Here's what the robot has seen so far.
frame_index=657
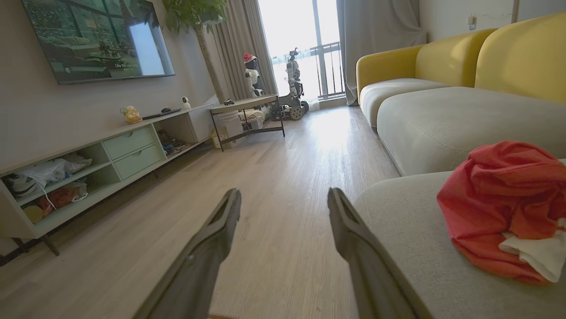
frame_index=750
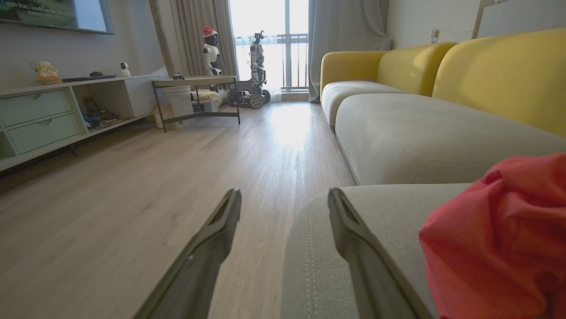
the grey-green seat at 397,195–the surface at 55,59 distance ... 8.0 ft
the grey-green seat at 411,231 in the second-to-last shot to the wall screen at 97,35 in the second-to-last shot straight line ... 8.1 ft
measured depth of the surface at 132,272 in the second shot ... 2.1 ft
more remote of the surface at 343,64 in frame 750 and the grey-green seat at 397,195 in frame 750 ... the surface at 343,64 in frame 750
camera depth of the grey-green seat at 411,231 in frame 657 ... 1.1 ft
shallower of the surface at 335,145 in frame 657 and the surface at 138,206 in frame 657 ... the surface at 138,206 in frame 657
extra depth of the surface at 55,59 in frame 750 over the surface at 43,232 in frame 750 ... 2.6 ft
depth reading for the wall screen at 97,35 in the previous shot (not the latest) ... 5.7 ft
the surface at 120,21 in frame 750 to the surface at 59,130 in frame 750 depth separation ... 2.8 ft
